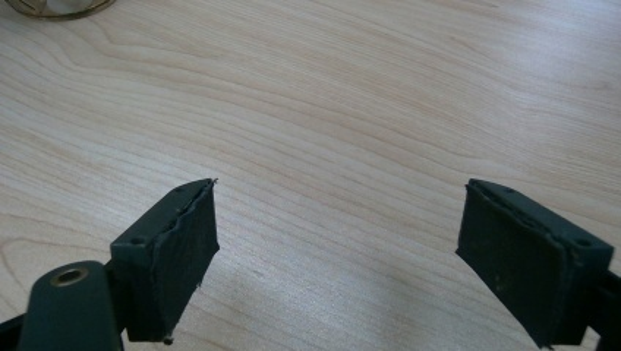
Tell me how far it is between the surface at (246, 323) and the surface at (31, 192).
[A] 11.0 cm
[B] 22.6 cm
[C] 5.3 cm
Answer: [A]
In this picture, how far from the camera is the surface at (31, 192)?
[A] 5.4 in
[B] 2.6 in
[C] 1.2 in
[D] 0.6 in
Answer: [A]
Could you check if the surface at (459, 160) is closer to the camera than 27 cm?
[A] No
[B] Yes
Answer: [B]
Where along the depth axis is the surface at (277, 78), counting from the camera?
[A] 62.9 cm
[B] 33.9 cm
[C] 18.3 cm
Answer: [C]
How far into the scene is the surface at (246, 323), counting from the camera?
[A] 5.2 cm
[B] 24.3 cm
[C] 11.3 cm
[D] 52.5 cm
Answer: [C]
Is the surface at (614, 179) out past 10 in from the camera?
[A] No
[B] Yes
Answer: [A]
